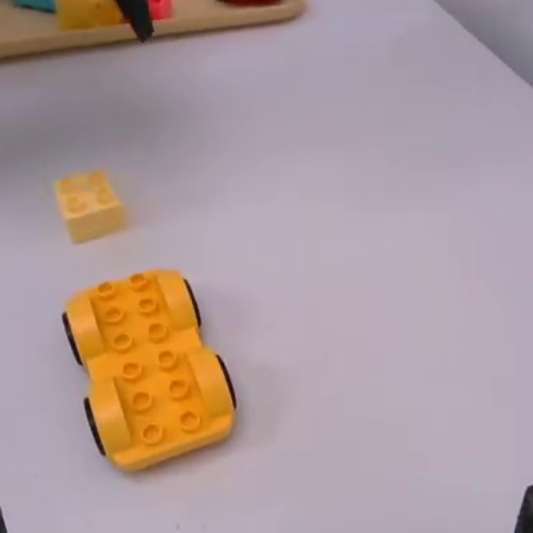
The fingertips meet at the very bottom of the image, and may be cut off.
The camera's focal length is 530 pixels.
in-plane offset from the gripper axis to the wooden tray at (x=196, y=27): 2 inches to the left, 4 inches up
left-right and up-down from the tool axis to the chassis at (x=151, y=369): 2 inches to the left, 2 inches down
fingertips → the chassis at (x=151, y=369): 6 inches
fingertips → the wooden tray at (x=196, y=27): 18 inches
